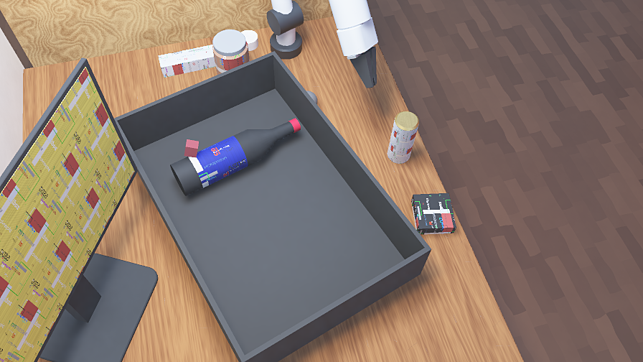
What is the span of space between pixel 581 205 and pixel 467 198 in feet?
1.356

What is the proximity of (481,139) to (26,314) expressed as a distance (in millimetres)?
1737

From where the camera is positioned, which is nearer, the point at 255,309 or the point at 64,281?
the point at 64,281

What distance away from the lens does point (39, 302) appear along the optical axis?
0.867 meters

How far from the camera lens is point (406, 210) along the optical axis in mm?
1228

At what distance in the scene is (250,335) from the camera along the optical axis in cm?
106.8

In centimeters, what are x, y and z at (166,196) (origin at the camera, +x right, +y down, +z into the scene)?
(-34.3, 3.4, 122.8)

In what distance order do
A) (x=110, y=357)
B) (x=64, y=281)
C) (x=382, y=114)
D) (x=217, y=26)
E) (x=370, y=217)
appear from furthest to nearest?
1. (x=217, y=26)
2. (x=382, y=114)
3. (x=370, y=217)
4. (x=110, y=357)
5. (x=64, y=281)

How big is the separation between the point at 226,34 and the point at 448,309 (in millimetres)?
806

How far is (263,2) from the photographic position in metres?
1.610

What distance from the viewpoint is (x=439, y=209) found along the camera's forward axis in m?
1.201

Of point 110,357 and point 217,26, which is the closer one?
point 110,357

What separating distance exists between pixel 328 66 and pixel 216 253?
0.589 metres

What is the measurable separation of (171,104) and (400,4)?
1630mm

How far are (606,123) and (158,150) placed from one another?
5.875ft

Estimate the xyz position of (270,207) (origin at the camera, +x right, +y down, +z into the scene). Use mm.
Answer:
(-111, 57, 1220)

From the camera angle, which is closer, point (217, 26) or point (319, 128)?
point (319, 128)

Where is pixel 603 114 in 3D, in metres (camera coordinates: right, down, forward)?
(1.138, -0.268, 2.249)

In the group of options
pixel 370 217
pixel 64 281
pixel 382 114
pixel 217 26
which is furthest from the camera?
pixel 217 26

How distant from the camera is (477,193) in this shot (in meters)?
2.033

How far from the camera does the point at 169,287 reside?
44.04 inches

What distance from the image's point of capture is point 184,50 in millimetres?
1418

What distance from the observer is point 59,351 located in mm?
1036
